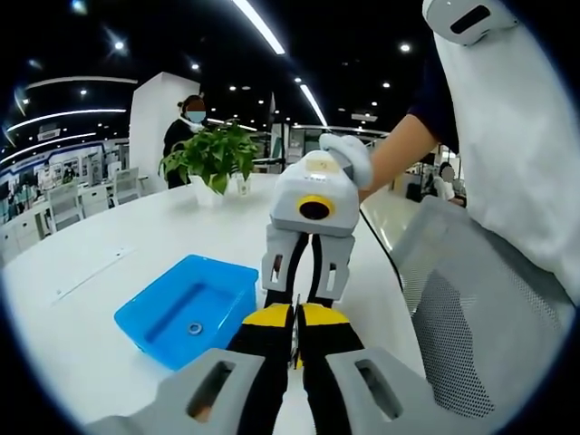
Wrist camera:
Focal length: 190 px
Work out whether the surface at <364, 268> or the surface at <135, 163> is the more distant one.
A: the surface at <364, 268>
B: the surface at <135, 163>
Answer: B
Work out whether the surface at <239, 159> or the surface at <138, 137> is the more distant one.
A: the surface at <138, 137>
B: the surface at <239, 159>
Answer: A
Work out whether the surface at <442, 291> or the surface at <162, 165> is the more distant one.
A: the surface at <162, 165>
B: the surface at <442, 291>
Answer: A
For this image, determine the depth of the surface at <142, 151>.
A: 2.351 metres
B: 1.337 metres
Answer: A
